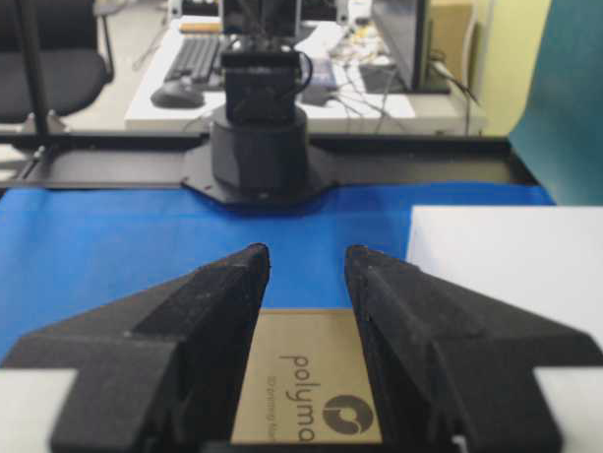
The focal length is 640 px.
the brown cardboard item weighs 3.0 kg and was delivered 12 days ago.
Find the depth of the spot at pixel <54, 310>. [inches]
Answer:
15.1 inches.
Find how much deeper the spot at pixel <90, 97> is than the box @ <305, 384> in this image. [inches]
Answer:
47.1 inches.
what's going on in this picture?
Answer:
two black gripper fingers reach over a table with a blue surface and a brown cardboard item on it, with a black robot base, a desk and a chair behind.
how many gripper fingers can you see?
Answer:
there are two gripper fingers.
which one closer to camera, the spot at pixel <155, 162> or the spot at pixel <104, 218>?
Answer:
The spot at pixel <104, 218>.
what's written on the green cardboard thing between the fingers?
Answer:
it's brown, and it reads "polyma"
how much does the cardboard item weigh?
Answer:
3.0 kg
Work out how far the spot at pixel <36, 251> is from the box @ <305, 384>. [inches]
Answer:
8.8 inches.
